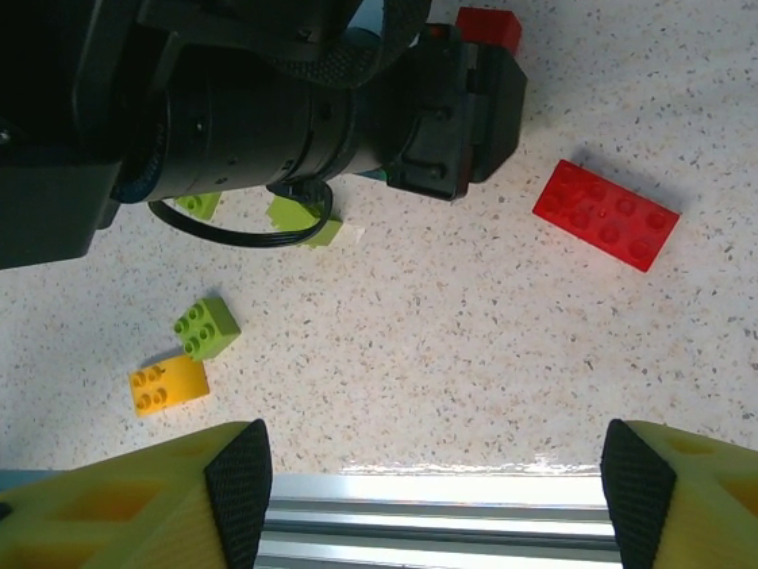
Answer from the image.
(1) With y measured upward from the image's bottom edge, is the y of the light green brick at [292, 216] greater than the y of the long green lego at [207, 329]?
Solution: yes
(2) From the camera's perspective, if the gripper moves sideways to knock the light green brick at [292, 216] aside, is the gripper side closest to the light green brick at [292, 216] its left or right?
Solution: left
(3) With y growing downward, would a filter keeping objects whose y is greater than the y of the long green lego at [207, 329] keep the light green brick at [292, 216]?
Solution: no
